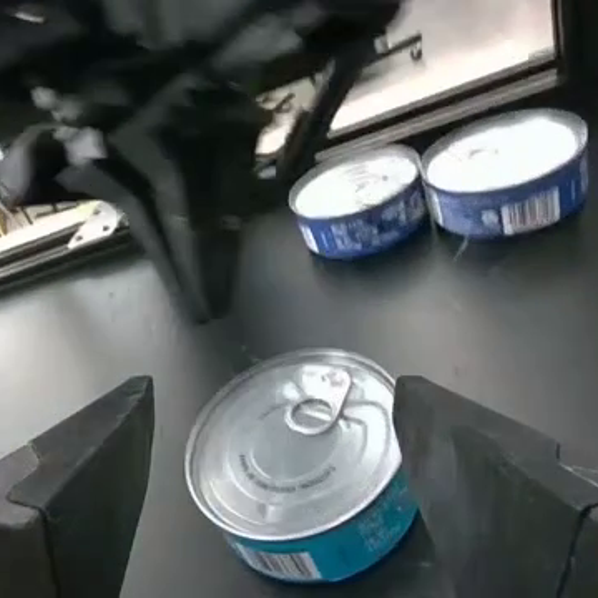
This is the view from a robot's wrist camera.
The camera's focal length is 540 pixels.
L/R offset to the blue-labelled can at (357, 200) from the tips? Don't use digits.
Seven centimetres right
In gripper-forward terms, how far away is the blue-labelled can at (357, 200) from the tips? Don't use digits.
Twenty-three centimetres
